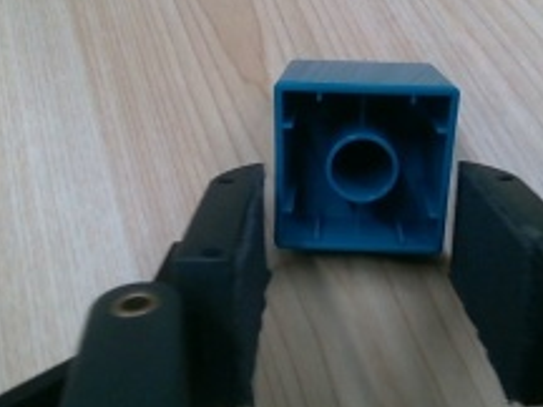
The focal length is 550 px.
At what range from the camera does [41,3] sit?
5.84 inches

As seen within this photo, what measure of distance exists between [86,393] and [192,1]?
4.57 inches

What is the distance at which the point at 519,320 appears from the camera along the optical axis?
67 millimetres

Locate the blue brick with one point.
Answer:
(363, 159)

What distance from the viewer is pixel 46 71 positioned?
0.14 m

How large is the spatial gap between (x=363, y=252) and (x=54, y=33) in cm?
10.0

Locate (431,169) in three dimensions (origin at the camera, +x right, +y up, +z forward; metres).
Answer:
(0.027, 0.006, 0.089)

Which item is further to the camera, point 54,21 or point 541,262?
point 54,21

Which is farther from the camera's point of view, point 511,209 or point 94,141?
point 94,141

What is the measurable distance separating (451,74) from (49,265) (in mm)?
100

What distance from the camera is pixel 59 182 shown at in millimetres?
125

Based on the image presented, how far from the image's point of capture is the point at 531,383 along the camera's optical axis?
0.222ft

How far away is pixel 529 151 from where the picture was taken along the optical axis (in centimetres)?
11.8

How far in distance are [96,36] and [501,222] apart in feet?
0.37

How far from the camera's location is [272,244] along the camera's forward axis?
10.2cm

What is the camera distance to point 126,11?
0.14 meters

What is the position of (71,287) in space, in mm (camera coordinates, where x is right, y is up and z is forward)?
(-40, -17, 114)
